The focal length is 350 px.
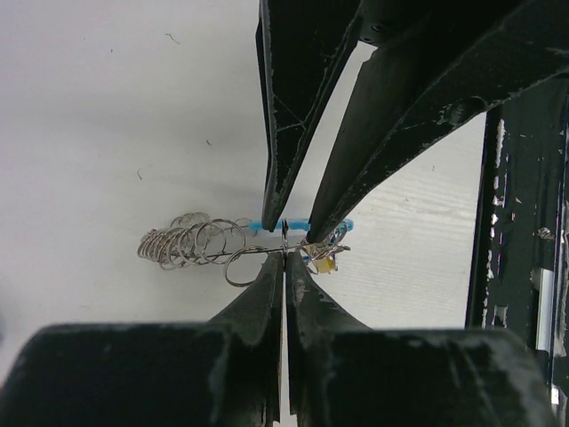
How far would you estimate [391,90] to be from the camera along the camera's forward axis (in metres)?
0.089

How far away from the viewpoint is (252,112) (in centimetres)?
31.9

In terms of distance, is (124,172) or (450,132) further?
(124,172)

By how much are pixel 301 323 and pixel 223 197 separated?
243 millimetres

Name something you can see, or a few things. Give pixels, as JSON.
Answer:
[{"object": "keyring", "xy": [191, 242]}, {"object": "blue strap", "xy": [342, 224]}]

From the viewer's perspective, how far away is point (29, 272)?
0.296 meters

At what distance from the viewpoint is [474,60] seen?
0.067 meters

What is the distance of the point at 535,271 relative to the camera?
30.2 centimetres

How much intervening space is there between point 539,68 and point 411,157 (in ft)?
0.120

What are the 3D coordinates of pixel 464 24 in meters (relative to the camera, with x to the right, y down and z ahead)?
(0.033, -0.035, 0.064)

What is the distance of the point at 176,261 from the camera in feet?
0.979

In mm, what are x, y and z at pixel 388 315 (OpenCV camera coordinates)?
(84, 88, 297)

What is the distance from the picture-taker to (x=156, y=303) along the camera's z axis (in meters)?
0.294

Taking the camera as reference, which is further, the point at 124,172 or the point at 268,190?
the point at 124,172

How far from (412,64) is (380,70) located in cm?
2.5

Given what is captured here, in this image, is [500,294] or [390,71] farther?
[500,294]

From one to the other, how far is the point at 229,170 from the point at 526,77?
26.4 centimetres

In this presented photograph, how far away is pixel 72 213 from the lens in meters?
0.304
